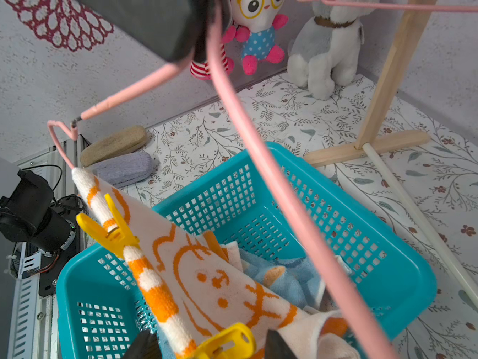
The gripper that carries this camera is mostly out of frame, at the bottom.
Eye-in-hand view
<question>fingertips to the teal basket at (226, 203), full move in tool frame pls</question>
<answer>2.6 centimeters right, then 7.6 centimeters down, then 28.5 centimeters forward</answer>
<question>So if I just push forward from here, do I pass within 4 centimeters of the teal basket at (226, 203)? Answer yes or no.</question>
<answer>no</answer>
